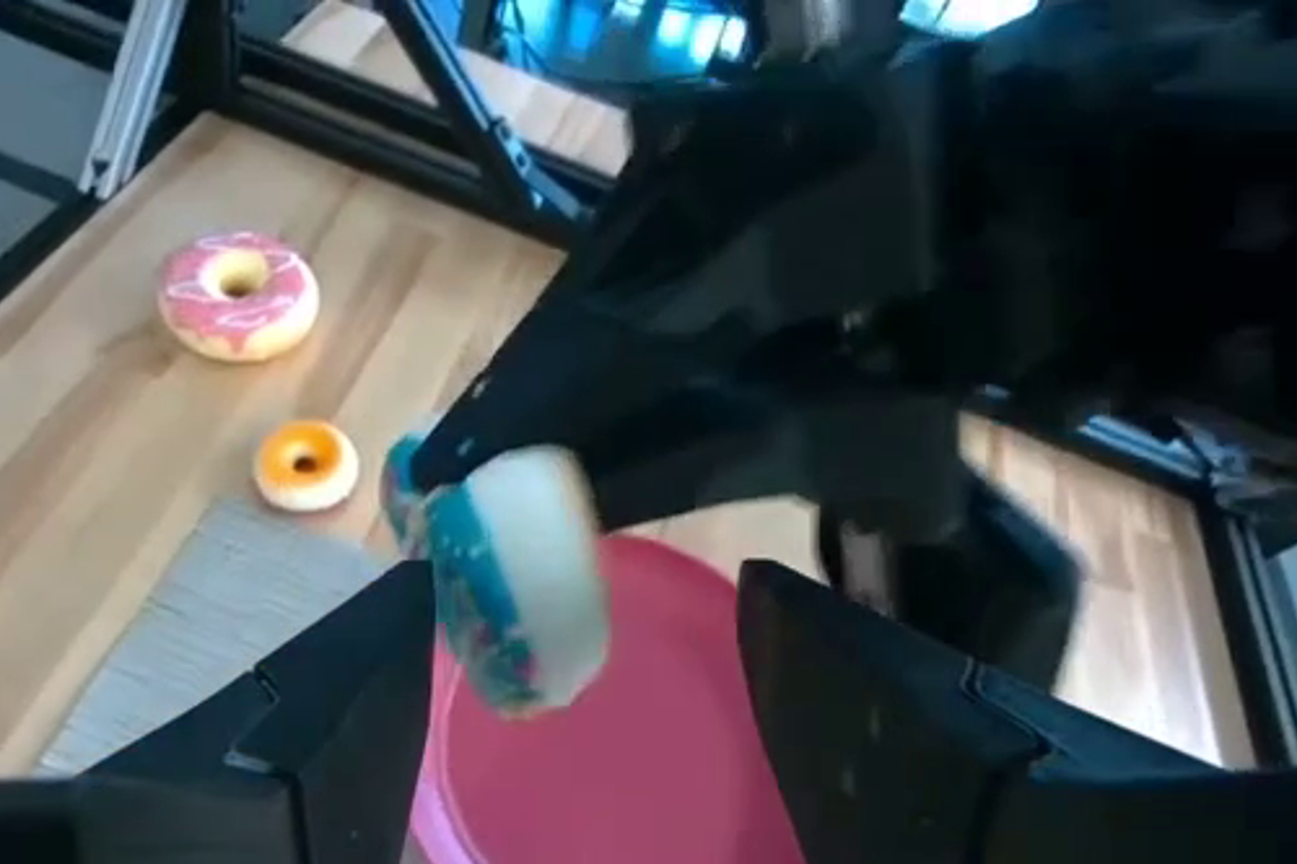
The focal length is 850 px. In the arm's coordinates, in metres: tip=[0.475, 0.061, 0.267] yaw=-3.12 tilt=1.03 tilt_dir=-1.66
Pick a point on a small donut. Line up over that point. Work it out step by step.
Small donut: at (507, 592)
Going straight down, the gripper lands at: (607, 610)
Error right in the image ≈ -0.014 m
Error up in the image ≈ -0.002 m
Image right, in the arm's axes = (cos(yaw), sin(yaw)) = (cos(-3.12), sin(-3.12)) = (-1.000, -0.022)
Image up, in the arm's axes = (-sin(yaw), cos(yaw)) = (0.022, -1.000)
Move = error right · image right + error up · image up = -0.014 · (-1.000, -0.022) + (-0.002) · (0.022, -1.000) = (0.014, 0.002) m
Goal = tip + move = (0.475, 0.061) + (0.014, 0.002) = (0.489, 0.063) m
Length of the move = √(0.014² + 0.002²) = 0.014 m
Lined up to begin with (within 0.02 m)? 0.014 < 0.02, so yes
